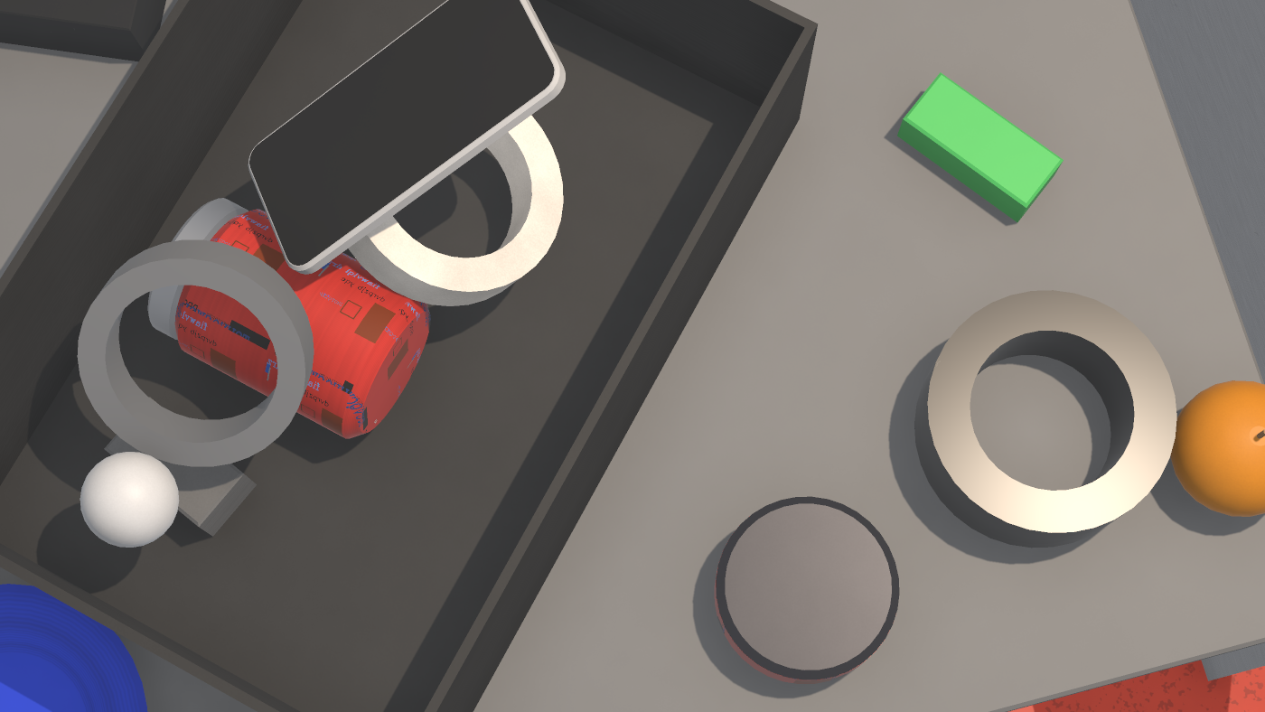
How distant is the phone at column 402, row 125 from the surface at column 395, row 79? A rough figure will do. Estimated: 23 mm.
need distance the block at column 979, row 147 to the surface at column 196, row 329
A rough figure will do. Around 386 mm.
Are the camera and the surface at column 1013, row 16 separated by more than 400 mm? yes
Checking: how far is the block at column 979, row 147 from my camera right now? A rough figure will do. About 951 mm.
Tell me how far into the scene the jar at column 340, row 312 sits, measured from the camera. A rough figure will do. It's roughly 881 mm from the lens.
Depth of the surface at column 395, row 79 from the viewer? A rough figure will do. Roughly 862 mm.
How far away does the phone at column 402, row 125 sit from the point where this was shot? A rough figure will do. Depth: 853 mm.
